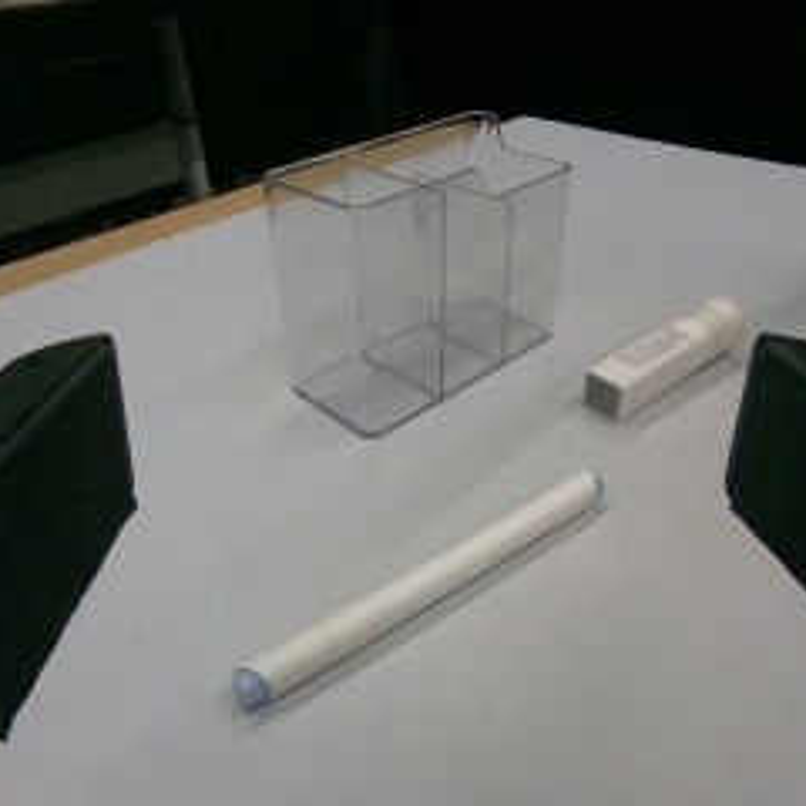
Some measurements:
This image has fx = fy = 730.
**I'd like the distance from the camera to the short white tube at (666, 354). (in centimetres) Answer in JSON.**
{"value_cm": 31.7}

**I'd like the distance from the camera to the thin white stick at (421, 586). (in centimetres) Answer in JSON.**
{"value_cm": 23.2}

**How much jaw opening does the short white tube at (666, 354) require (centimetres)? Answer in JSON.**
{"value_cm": 2.6}

